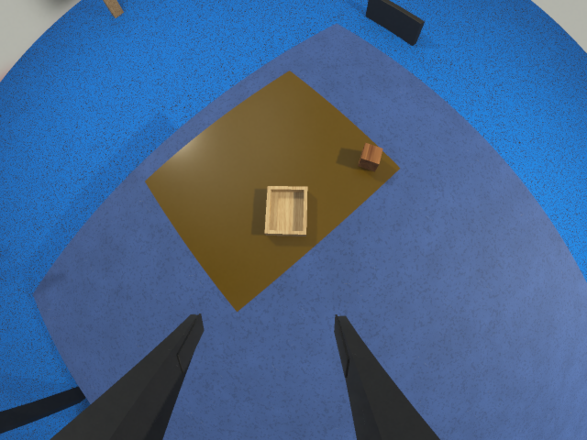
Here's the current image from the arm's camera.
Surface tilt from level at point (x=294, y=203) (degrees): 0
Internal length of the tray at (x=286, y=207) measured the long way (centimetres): 6
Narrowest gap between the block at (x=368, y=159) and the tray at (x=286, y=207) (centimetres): 9
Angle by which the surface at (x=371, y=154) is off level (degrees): 0
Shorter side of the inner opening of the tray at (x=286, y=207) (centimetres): 5
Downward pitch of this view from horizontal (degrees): 77
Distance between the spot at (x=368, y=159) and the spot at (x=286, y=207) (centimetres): 15
